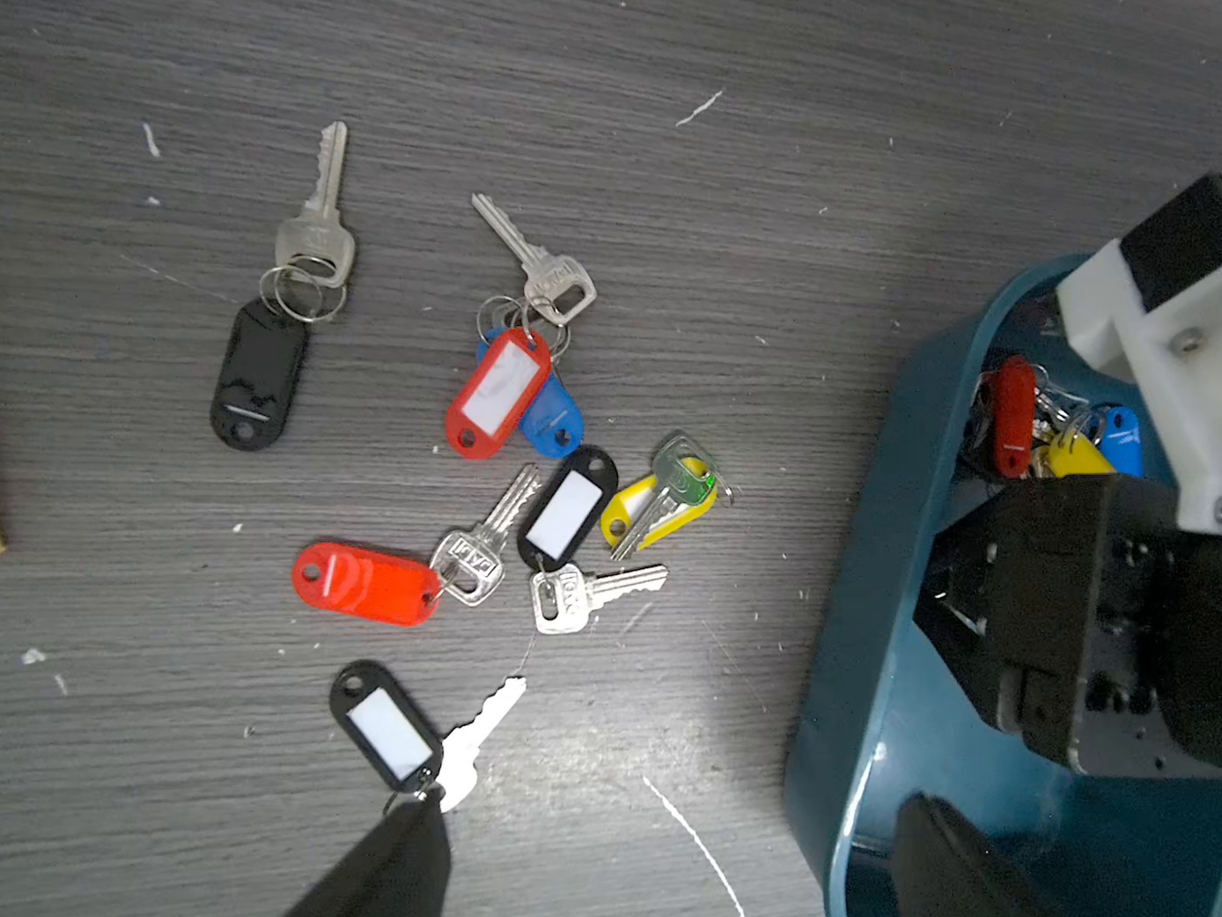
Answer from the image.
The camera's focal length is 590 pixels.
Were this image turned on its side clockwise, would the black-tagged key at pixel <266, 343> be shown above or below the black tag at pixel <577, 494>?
Above
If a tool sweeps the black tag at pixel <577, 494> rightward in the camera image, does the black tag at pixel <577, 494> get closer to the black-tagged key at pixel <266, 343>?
No
